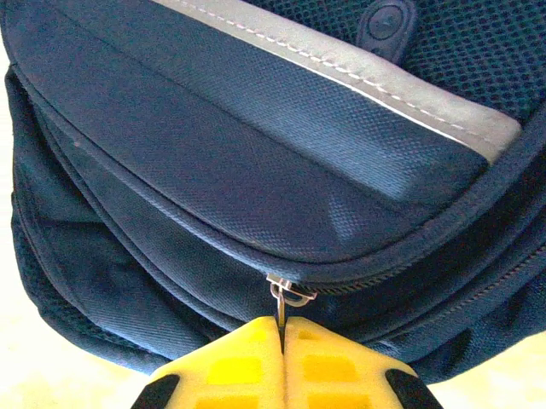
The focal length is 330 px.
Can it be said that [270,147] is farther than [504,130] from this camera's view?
Yes

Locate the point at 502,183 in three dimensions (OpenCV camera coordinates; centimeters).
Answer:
(5.7, -0.5, 8.2)

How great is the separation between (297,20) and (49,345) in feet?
0.880

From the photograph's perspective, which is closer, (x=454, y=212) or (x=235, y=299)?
(x=454, y=212)

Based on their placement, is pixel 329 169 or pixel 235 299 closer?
pixel 329 169

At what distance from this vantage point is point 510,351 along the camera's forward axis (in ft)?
0.487

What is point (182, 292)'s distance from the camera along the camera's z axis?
0.140 metres

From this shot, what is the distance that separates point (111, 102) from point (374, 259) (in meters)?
0.117

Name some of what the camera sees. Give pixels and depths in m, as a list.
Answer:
- bag [255,171]: 0.106 m

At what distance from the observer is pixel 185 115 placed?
4.76 inches

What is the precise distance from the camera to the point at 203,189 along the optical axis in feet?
0.365

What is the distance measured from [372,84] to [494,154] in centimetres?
3.5

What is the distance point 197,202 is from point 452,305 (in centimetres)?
8.9

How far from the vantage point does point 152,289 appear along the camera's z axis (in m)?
0.159

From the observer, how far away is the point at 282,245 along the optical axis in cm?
9.6

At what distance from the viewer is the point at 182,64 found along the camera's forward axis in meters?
0.123

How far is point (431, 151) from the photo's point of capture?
0.081 m

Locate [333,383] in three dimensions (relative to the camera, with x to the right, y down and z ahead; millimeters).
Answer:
(11, 33, 60)
